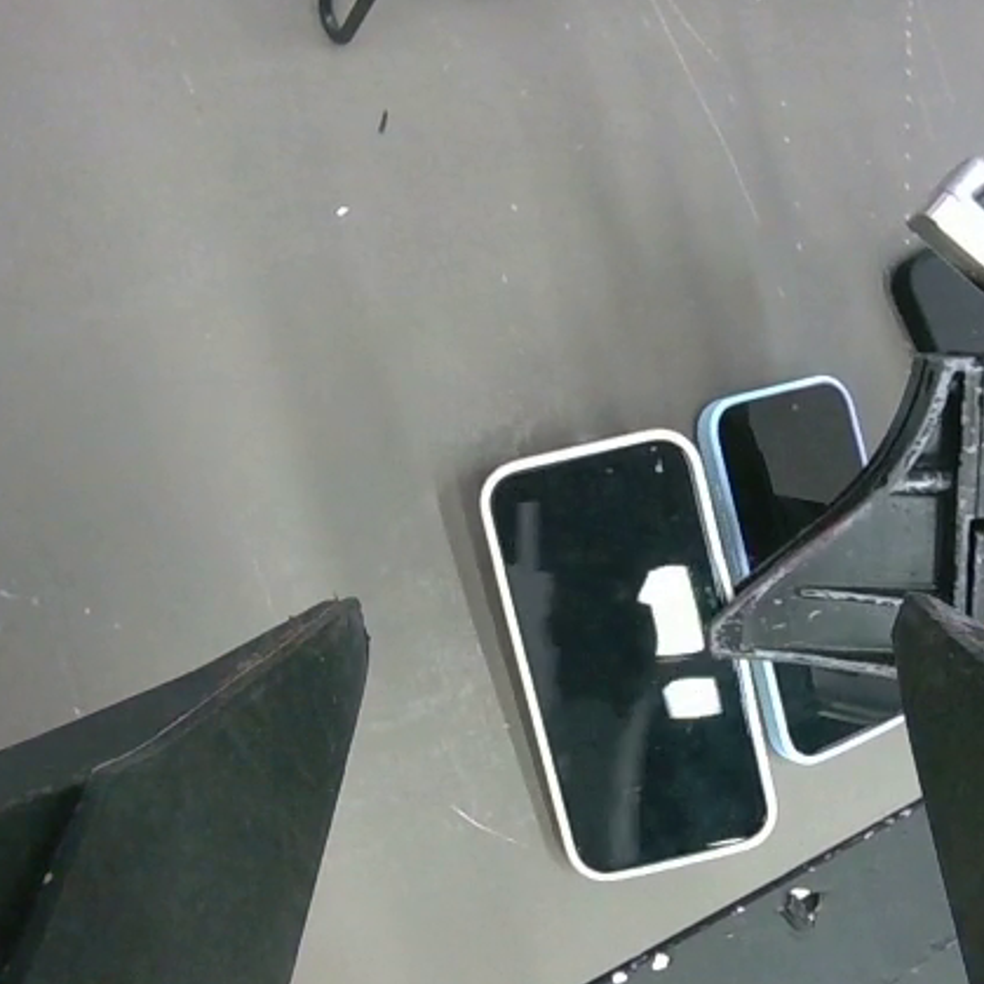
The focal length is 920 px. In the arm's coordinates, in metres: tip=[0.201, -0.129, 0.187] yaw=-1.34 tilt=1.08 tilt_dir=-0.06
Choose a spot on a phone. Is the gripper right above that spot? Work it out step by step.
Phone: pixel (611, 567)
Spot straight below the gripper: (384, 625)
Error right in the image: about 0.078 m
Error up in the image: about 0.022 m
Image right, in the arm's axes = (cos(yaw), sin(yaw)) = (cos(-1.34), sin(-1.34)) = (0.229, -0.973)
Image up, in the arm's axes = (-sin(yaw), cos(yaw)) = (0.973, 0.229)
Move = error right * image right + error up * image up = 0.078 * (0.229, -0.973) + 0.022 * (0.973, 0.229) = (0.039, -0.071) m
Target = tip + move = (0.201, -0.129) + (0.039, -0.071) = (0.240, -0.200) m
Length of the move = sqrt(0.039^2 + (-0.071)^2) = 0.081 m
Lined up (within 0.02 m)? 0.081 >= 0.02, so no
